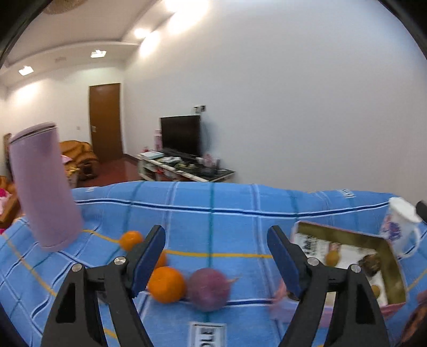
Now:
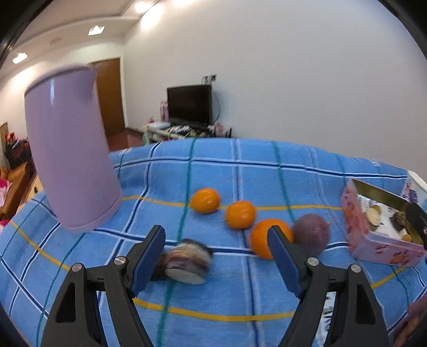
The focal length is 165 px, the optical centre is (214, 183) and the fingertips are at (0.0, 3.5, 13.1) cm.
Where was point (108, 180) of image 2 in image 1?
[70, 214]
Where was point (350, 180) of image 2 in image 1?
[296, 223]
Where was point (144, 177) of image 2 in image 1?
[99, 214]
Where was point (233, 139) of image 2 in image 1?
[179, 181]
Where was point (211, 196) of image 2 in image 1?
[134, 238]
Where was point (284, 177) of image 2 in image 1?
[213, 222]
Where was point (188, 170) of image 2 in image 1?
[127, 212]
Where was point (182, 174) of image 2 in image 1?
[123, 215]
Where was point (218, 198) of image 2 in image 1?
[141, 241]
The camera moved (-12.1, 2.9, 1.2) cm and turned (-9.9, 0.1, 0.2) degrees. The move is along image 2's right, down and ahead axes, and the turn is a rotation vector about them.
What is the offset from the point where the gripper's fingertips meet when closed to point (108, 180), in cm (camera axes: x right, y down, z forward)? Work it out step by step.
Same point in image 1: (70, 214)
Lens distortion: too large to triangulate
Estimated depth ≈ 21.2 cm
Right of the camera ≈ -16.1 cm
Down from the camera ≈ -0.5 cm
From the fingertips = (right, down, depth) - fingertips = (-16.1, -0.5, 21.2) - (0.0, 3.5, 13.1) = (-16.1, -4.0, 8.1) cm
Between the fingers? no
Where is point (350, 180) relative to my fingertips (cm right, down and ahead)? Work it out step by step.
Same point in image 1: (296, 223)
Lens distortion: too large to triangulate
Estimated depth ≈ 22.2 cm
Right of the camera ≈ 24.3 cm
Down from the camera ≈ -0.7 cm
From the fingertips = (right, down, depth) - fingertips = (24.3, -0.7, 22.2) - (0.0, 3.5, 13.1) = (24.3, -4.2, 9.1) cm
Between the fingers? no
